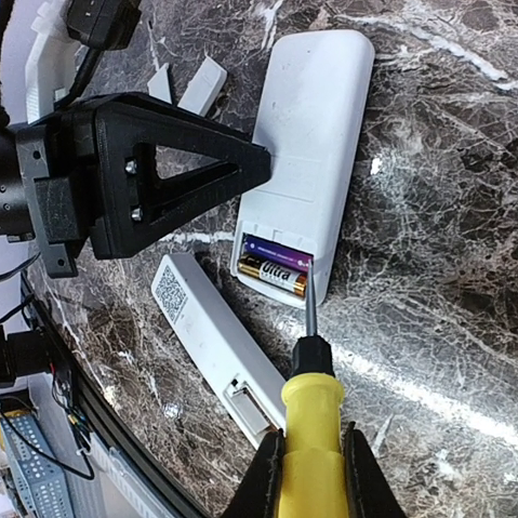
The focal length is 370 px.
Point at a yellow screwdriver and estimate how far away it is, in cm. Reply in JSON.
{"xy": [313, 491], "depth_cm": 6.4}
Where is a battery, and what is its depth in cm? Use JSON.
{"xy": [254, 266], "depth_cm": 18.5}
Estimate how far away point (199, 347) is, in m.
0.202
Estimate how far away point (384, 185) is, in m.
0.159
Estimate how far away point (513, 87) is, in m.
0.124
